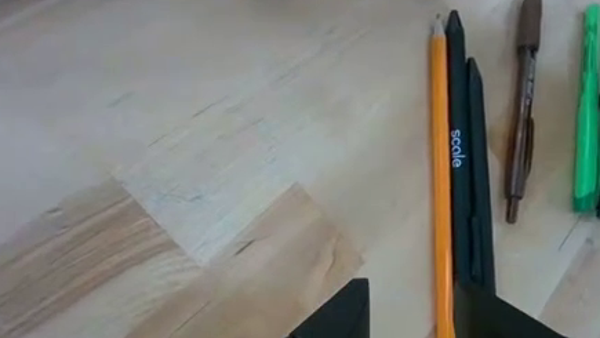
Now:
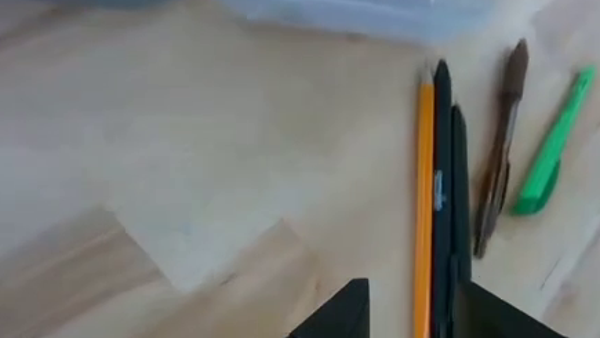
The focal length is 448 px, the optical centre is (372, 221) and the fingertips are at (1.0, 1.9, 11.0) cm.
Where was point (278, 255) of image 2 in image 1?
[295, 220]
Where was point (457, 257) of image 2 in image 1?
[477, 218]
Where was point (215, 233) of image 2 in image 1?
[228, 201]
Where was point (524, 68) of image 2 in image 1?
[539, 14]
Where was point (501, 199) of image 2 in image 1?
[527, 160]
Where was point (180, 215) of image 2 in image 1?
[190, 184]
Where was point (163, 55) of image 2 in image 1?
[163, 19]
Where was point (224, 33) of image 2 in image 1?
out of view
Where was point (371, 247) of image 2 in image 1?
[389, 208]
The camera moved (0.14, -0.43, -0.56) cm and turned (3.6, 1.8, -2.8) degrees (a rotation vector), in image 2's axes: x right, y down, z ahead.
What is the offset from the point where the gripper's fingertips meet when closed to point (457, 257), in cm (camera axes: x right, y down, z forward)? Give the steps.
Match in image 1: (477, 218)
Lens distortion: small
With the camera's turn undone = (477, 218) rotated by (-3.6, -1.8, 2.8) degrees = (462, 251)
Disparity in y = 251 - 257 = -6 px, too small to triangulate
Estimated depth ~ 21.5 cm
Right of the camera = (x - centre x) * depth / focal length = (457 - 372) * 21.5 / 448 = 4.1 cm
Down from the camera = (y - centre y) * depth / focal length = (257 - 221) * 21.5 / 448 = 1.7 cm
Offset = (right, down, depth) - fingertips = (4.1, 1.7, 21.5) - (1.0, 1.9, 11.0) = (3.1, -0.2, 10.5) cm
Would the fingertips close on that exact spot? no
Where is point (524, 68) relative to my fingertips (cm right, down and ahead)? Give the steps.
Match in image 1: (539, 14)
Lens distortion: small
With the camera's turn undone = (539, 14) rotated by (-3.6, -1.8, 2.8) degrees = (528, 57)
Disparity in y = 57 - 68 = -11 px
Pixels from centre = 57 - 221 = -164 px
Depth = (focal length * move down - pixels from centre * move ahead) / disparity = (448 * (-0.43) - (-164) * (-0.56)) / (-11) = (-192.64 - 91.84) / (-11) = -284.48 / (-11) = 25.9 cm
Right of the camera = (x - centre x) * depth / focal length = (524 - 372) * 25.9 / 448 = 8.8 cm
Down from the camera = (y - centre y) * depth / focal length = (68 - 221) * 25.9 / 448 = -8.8 cm
Offset = (right, down, depth) - fingertips = (8.8, -8.8, 25.9) - (1.0, 1.9, 11.0) = (7.8, -10.7, 14.9) cm
Would the fingertips close on that exact spot? no
